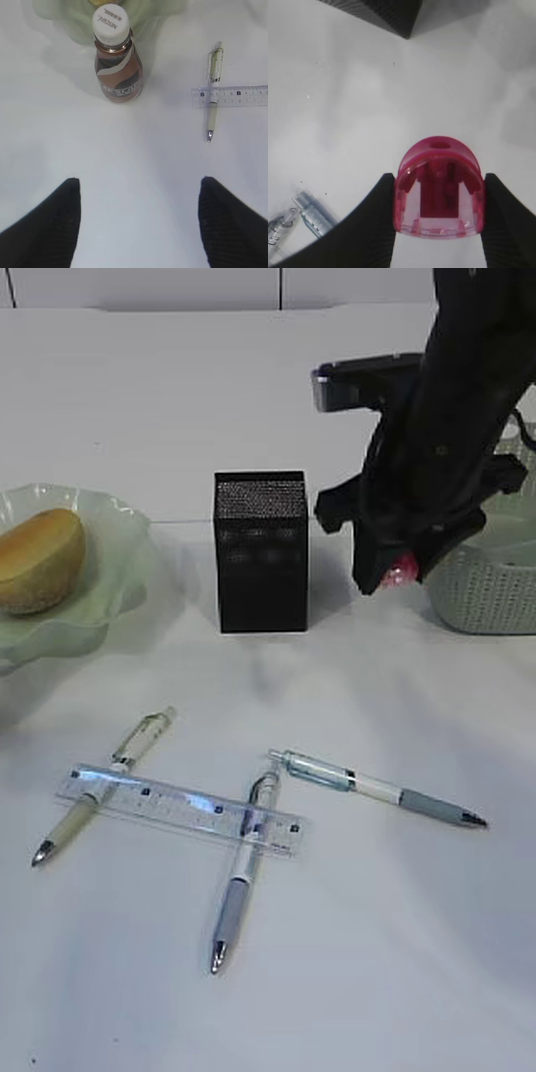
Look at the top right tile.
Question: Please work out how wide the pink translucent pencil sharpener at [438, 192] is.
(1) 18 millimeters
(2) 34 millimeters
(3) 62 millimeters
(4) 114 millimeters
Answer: (2)

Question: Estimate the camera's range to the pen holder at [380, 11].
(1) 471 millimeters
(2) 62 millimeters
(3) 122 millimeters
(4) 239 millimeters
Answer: (3)

